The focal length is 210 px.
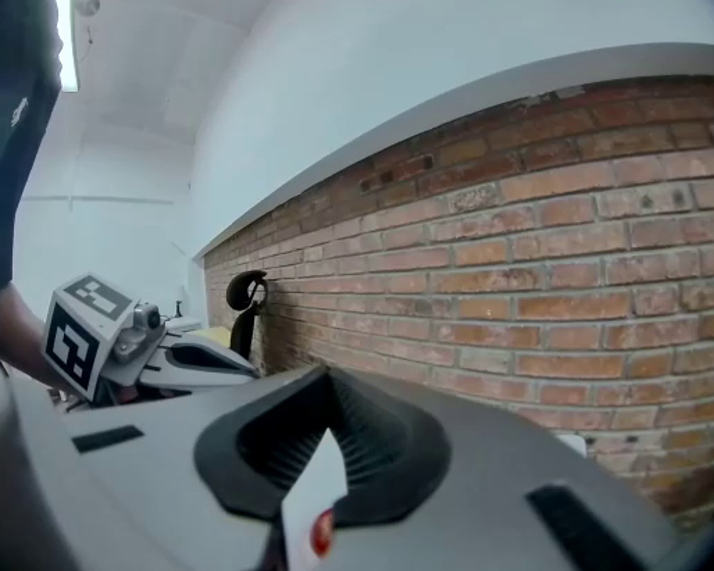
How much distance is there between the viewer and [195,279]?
1901mm

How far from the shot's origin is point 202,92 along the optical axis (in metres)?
1.227

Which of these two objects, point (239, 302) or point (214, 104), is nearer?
point (239, 302)

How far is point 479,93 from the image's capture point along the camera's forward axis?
25.9 cm

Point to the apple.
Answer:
(320, 541)

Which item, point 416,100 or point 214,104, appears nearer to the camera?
point 416,100

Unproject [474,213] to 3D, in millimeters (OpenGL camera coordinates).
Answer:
(246, 146, -394)

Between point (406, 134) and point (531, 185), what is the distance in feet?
0.922

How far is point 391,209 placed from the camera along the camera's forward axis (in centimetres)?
51.7

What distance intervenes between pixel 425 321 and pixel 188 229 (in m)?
2.505

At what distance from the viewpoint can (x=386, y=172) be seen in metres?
0.508

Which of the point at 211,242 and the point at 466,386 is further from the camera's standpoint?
the point at 211,242

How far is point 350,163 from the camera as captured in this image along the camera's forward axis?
20.20 inches

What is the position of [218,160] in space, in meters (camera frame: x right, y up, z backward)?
(-0.890, 0.801, -1.057)

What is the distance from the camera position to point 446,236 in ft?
1.437

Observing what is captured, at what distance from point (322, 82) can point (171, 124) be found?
254.5 cm

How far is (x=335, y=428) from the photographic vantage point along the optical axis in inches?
3.90

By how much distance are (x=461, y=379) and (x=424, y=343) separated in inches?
4.72
